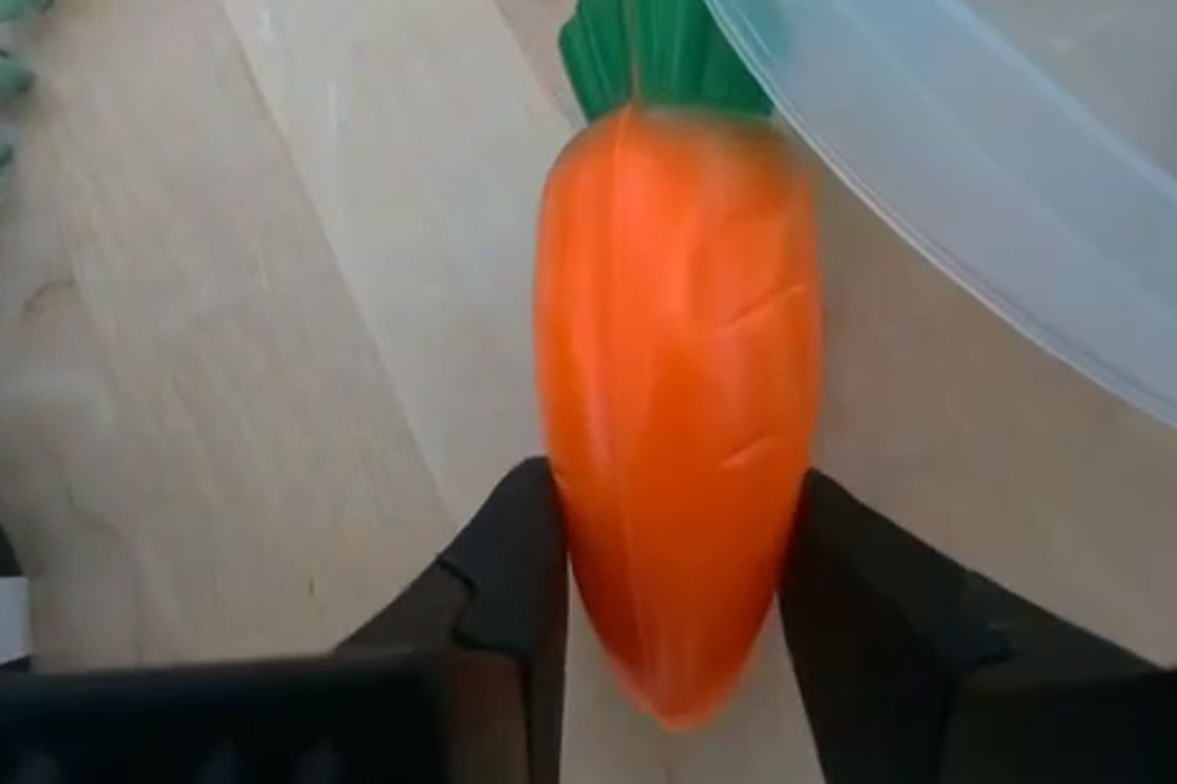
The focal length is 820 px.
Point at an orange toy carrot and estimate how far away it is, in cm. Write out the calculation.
Location: (676, 276)
Endpoints: (538, 340), (817, 340)
Span in pixels = 817 - 538 = 279 px
True span ≈ 3.2 cm
Distance from the camera = focal length * true span / span in pixels = 820 * 3.2 / 279 = 9.4 cm
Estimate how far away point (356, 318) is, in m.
0.14
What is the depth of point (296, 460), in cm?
13.3
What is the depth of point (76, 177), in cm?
15.9
